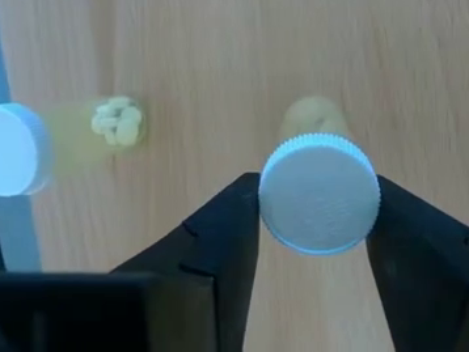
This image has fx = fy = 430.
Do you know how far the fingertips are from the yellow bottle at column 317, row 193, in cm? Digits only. 2.0
